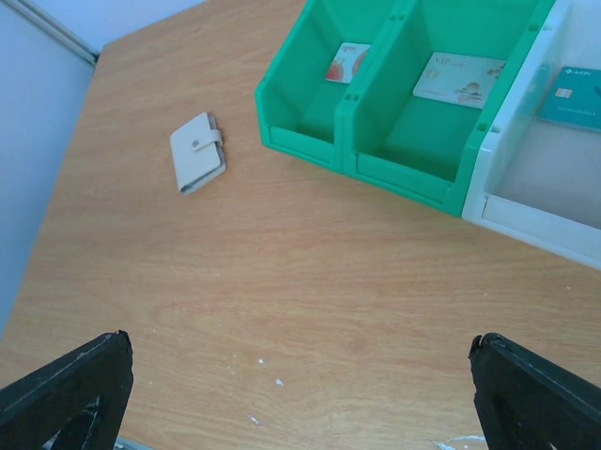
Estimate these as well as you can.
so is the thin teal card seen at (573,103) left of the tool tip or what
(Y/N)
N.
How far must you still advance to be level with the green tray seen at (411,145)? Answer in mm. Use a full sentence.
Looking down the gripper's axis, the fingertips are behind the green tray seen at (411,145) by 301 mm.
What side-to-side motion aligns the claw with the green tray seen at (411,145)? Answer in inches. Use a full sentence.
The horizontal offset in the image from the tool tip to the green tray seen at (411,145) is 4.4 in right.
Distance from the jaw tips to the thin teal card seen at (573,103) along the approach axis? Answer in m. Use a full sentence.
The fingertips would draw level with the thin teal card seen at (573,103) after a forward move of 0.241 m.
